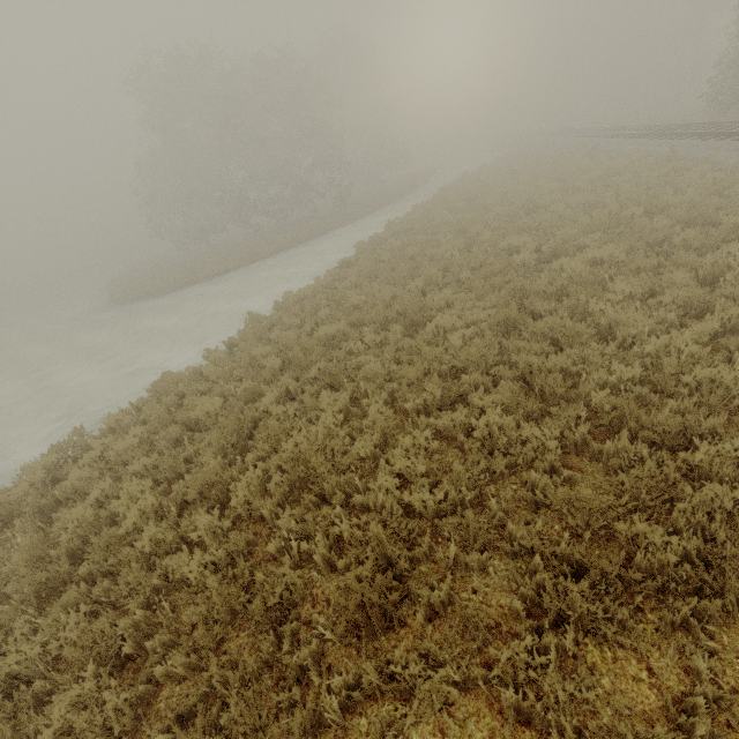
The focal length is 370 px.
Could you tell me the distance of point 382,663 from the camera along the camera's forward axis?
132 inches

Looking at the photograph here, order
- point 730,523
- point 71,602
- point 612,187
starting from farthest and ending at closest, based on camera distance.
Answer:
point 612,187, point 71,602, point 730,523

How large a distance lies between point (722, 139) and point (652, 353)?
16.9 m

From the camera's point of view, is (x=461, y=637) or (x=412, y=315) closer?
(x=461, y=637)

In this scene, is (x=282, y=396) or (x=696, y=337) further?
(x=282, y=396)

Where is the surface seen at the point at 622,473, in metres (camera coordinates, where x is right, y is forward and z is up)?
(2.92, 4.26, -1.20)

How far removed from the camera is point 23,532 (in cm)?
652

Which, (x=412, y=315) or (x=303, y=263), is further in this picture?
(x=303, y=263)

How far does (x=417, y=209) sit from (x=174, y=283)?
18.4 metres

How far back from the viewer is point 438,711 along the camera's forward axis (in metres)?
3.11

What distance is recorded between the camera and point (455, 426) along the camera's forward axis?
5.74 meters

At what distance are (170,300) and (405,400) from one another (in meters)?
22.9

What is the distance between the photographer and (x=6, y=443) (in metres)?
11.8

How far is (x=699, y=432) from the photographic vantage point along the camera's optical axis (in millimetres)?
4316

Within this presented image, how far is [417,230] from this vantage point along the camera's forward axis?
18922mm

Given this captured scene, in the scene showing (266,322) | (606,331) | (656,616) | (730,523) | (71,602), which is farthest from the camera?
(266,322)

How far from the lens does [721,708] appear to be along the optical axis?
2664mm

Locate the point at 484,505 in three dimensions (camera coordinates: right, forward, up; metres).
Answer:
(1.44, 4.62, -1.70)

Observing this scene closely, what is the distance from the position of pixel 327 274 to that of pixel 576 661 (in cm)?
1512

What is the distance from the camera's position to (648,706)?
2797 millimetres
